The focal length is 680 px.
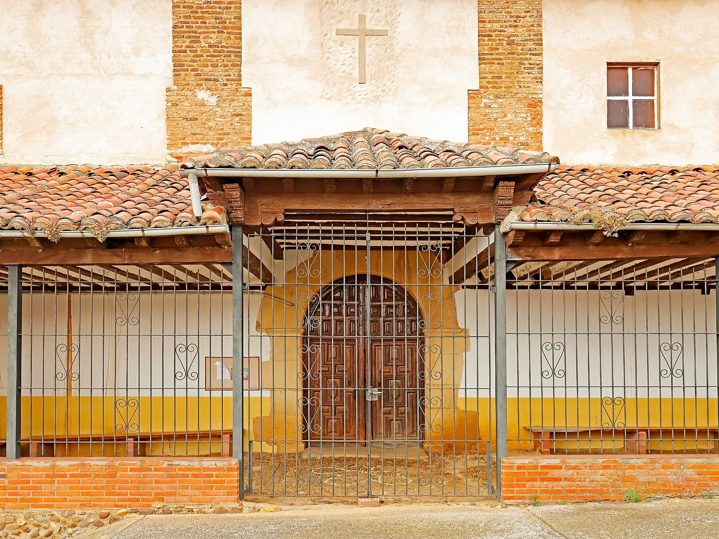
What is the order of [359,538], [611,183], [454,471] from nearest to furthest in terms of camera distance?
1. [359,538]
2. [454,471]
3. [611,183]

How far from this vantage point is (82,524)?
5823 millimetres

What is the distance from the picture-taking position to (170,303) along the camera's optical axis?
9248 mm

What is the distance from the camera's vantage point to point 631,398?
919 centimetres

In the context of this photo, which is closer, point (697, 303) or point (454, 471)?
point (454, 471)

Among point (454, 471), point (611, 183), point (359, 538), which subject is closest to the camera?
point (359, 538)

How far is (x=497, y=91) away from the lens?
9.41 m

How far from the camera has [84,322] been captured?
9.24 metres

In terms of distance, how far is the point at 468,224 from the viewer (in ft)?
20.8

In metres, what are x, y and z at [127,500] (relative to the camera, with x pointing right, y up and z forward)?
(-2.11, -2.10, 6.13)

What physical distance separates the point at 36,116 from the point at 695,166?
908 cm

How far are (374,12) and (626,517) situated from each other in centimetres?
705

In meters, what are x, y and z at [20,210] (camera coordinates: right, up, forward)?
(-3.24, 0.56, 6.45)

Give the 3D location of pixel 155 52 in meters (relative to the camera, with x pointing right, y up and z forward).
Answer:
(-2.83, 3.01, 9.36)

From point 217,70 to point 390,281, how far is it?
12.4ft

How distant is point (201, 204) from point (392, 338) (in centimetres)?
426

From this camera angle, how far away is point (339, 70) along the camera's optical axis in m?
9.40

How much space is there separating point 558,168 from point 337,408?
4446mm

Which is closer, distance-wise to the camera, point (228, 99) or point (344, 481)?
point (344, 481)

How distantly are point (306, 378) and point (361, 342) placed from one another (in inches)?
35.4

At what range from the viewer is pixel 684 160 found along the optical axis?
9509 mm

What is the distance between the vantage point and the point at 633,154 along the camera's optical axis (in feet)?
31.2

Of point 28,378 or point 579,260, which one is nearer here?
point 579,260
